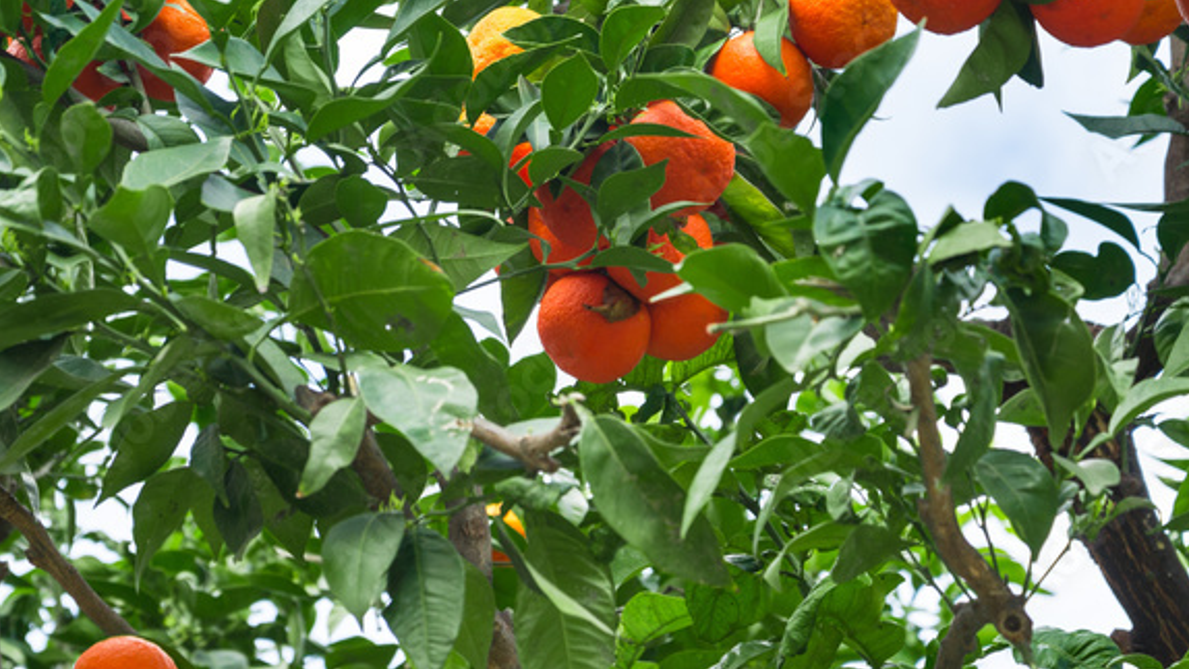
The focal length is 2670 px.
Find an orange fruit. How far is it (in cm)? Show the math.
Position in the image: (674, 295)
Opposite edges: (672, 224), (680, 359)
Size in pixels = sqrt((680 - 672)^2 + (359 - 224)^2) = 135 px
True size ≈ 7.0 cm
Distance from the camera = focal length * true size / size in pixels = 2670 * 7.0 / 135 = 138.4 cm
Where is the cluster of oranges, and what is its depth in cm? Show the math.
Position in the image: (574, 239)
Opposite edges: (533, 11), (649, 355)
Size in pixels = sqrt((649 - 533)^2 + (355 - 11)^2) = 363 px
True size ≈ 18.5 cm
Distance from the camera = focal length * true size / size in pixels = 2670 * 18.5 / 363 = 136.1 cm
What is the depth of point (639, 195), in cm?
129.0
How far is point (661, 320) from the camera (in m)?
1.383
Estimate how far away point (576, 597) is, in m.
1.267
